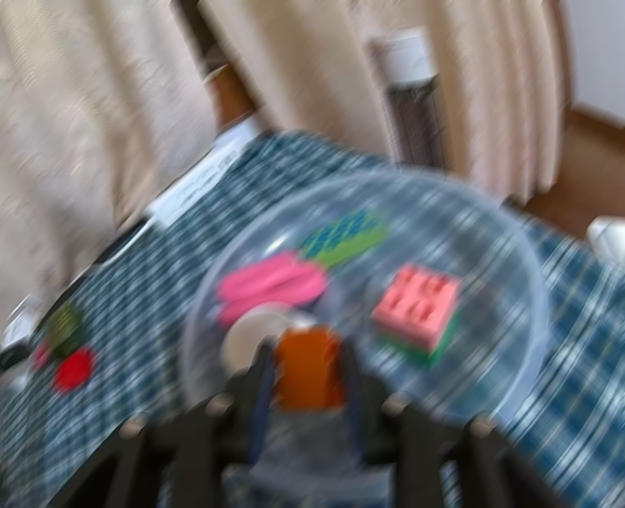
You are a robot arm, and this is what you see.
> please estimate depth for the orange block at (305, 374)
About 106 mm
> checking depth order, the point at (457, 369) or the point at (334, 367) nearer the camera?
The point at (334, 367)
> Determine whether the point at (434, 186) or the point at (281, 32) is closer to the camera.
The point at (434, 186)
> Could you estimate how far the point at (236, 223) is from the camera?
About 328 mm
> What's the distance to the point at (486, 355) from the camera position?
About 130 mm
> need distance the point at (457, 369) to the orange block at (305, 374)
About 85 mm
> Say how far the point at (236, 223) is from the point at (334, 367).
About 252 mm
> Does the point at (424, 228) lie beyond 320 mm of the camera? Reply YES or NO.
NO
